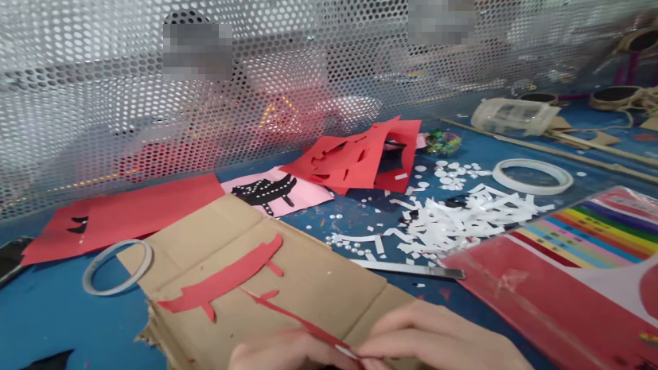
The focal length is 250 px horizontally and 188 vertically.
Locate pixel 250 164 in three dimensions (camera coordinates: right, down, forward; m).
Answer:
(-0.162, -0.057, 0.499)

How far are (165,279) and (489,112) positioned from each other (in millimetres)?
648

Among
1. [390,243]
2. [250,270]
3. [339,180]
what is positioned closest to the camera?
[250,270]

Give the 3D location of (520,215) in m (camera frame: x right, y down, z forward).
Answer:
(0.241, 0.051, 0.358)

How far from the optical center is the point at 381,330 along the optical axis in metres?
0.162

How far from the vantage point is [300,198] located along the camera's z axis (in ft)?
1.287

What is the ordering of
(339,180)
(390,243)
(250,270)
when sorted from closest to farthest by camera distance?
(250,270), (390,243), (339,180)

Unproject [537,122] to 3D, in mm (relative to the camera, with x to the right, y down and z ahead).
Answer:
(367, -149, 491)

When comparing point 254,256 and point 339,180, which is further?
point 339,180

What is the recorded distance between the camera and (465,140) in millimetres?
535

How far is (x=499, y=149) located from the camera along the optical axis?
50.3 cm

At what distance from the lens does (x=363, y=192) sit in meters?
0.407

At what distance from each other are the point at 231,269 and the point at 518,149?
54.4cm

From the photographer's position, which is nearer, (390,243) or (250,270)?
(250,270)

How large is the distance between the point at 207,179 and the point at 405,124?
37.3 cm

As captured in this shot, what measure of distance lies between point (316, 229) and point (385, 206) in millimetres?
112

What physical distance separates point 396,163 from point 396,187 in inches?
3.36

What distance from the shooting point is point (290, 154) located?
1.712ft

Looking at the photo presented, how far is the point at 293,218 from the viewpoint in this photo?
36.5 centimetres

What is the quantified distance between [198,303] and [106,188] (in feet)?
1.191

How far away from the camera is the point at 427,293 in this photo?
10.79 inches

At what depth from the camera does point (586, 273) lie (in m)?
0.286
